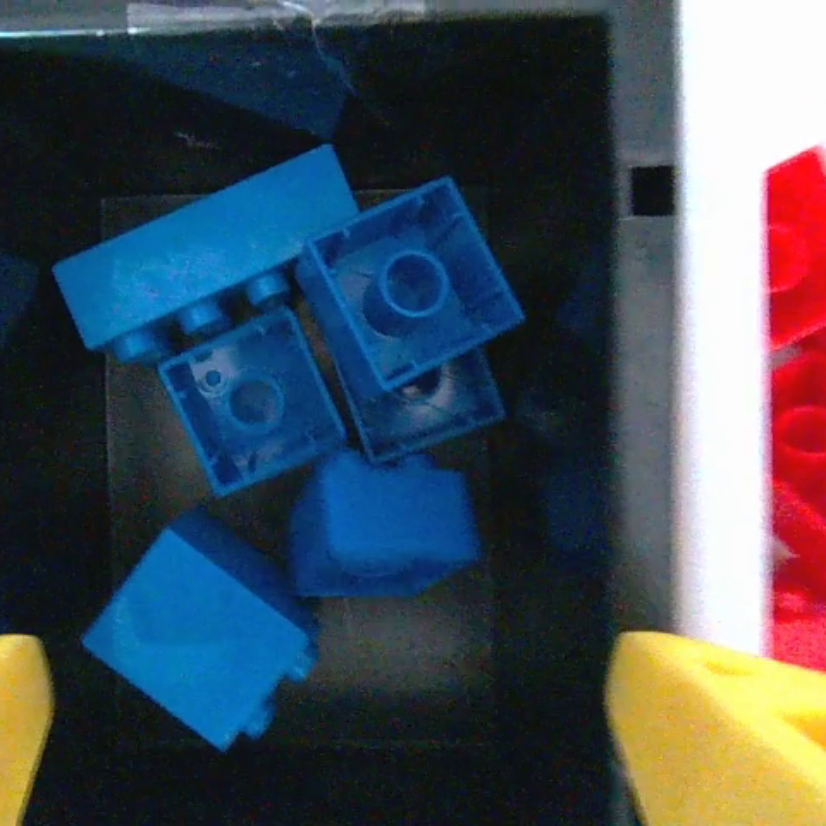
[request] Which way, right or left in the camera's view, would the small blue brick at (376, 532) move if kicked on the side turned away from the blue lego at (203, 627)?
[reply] Left
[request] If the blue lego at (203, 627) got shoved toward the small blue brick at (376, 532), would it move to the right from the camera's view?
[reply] Yes
